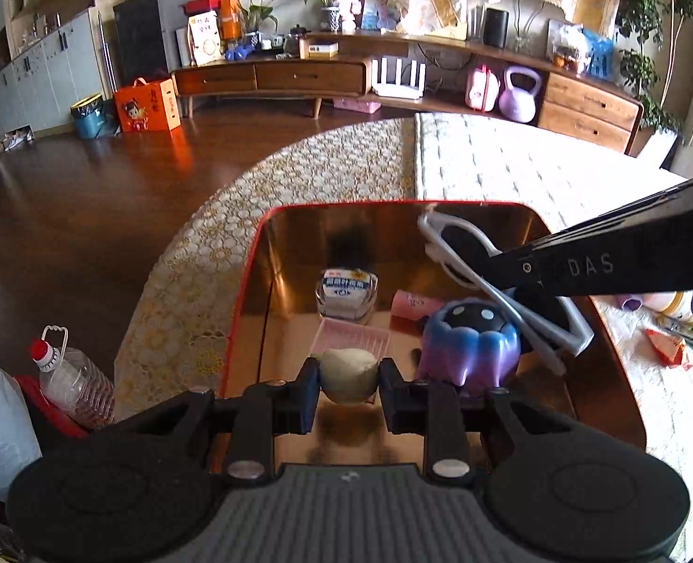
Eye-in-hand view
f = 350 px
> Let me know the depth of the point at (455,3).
About 120.8cm
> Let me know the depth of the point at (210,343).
About 22.2cm
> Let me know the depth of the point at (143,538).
About 3.6cm
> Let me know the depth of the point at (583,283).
About 8.9cm
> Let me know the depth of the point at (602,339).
About 14.3cm
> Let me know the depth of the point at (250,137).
About 160.3cm
